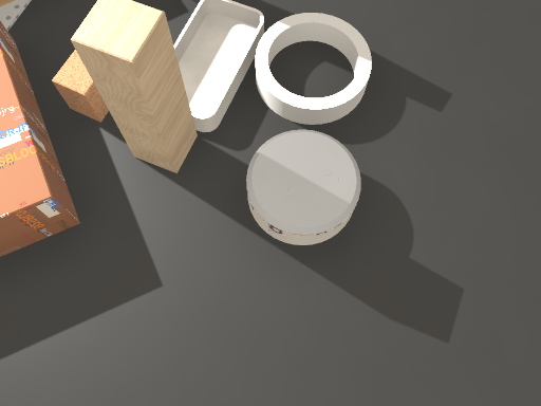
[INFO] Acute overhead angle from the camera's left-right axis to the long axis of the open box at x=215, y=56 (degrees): 67
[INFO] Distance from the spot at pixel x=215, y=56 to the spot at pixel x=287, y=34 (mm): 67
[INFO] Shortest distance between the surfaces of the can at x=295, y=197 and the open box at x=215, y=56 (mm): 50
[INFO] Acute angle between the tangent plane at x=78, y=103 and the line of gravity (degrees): 0
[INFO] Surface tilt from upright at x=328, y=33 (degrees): 0
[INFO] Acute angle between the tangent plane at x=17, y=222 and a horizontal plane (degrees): 90
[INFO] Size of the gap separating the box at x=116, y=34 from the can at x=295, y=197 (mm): 57
